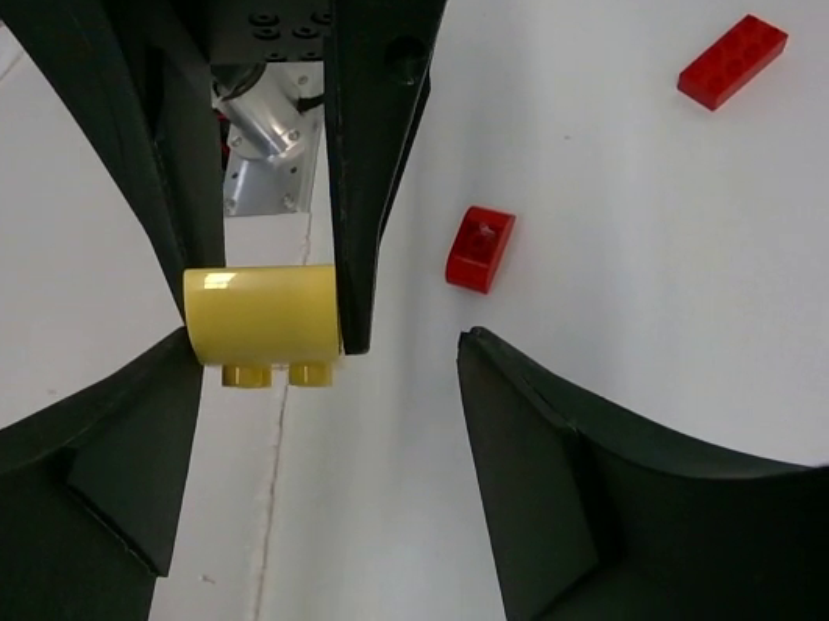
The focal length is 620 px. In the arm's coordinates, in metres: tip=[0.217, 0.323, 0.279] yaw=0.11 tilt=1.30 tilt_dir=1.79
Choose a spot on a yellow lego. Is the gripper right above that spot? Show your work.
Yellow lego: at (263, 317)
Spot straight below the gripper: (329, 343)
Gap right in the picture ≈ -0.004 m
Gap up in the picture ≈ -0.001 m
Picture right, in the arm's axes = (cos(yaw), sin(yaw)) = (cos(0.11), sin(0.11)) = (0.994, 0.110)
Picture up, in the arm's axes = (-sin(yaw), cos(yaw)) = (-0.110, 0.994)
Move = gap right × picture right + gap up × picture up = -0.004 × (0.994, 0.110) + (-0.001) × (-0.110, 0.994) = (-0.004, -0.001) m
New position = tip + move = (0.217, 0.323) + (-0.004, -0.001) = (0.213, 0.322) m
Length of the move = √((-0.004)² + (-0.001)²) = 0.004 m
Lined up (within 0.02 m)? 0.004 < 0.02, so yes
